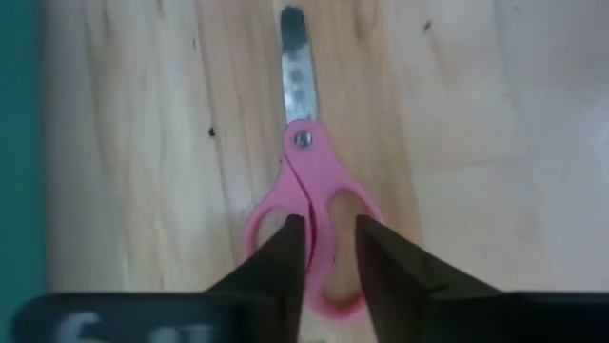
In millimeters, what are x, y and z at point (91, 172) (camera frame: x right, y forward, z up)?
(-96, 137, 1)

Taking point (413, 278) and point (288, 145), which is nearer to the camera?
point (413, 278)

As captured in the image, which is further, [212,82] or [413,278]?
[212,82]

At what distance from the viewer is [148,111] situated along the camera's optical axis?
13.5 centimetres

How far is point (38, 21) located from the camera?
5.40 inches

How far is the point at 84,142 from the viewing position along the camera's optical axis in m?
0.138

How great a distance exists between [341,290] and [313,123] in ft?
0.214

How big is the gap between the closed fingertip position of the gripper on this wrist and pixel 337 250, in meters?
0.014

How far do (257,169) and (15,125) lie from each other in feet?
0.320

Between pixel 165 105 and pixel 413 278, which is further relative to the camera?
pixel 165 105

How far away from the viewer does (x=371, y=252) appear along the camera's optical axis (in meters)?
0.087

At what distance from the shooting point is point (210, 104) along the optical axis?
5.22 inches

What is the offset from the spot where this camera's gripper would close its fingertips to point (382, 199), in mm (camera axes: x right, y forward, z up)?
(20, 14, 9)

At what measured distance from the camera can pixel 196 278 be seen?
0.428ft

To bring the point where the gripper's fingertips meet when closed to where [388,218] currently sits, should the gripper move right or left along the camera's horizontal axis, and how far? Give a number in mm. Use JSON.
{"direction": "right", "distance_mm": 23}

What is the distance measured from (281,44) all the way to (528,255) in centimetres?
13.0

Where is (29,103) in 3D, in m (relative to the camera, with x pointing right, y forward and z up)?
(-0.117, 0.129, 0.030)

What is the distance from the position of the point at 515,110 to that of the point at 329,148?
74mm

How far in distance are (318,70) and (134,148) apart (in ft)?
0.286

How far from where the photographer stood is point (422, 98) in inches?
4.86

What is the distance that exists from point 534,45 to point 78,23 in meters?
0.196

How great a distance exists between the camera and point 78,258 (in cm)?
13.6

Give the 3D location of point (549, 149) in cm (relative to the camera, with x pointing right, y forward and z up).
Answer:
(9.4, 11.8, 1.0)

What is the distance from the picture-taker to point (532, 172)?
0.387ft

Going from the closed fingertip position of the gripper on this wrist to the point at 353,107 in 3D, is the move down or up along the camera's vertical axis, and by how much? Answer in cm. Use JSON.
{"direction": "up", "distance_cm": 4.7}
